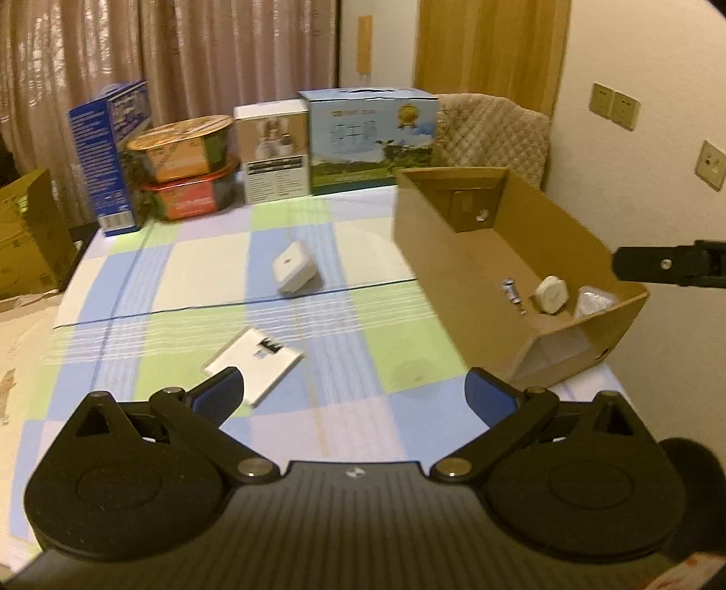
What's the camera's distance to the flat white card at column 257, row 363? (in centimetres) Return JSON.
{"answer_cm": 37.7}
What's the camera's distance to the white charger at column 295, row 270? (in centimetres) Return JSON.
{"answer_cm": 43.8}
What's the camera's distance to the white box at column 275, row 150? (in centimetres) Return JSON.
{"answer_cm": 58.5}
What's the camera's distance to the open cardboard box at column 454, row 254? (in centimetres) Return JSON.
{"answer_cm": 35.9}
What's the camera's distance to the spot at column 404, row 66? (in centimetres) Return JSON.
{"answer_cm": 73.3}
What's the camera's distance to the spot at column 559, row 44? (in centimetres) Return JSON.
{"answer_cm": 67.3}
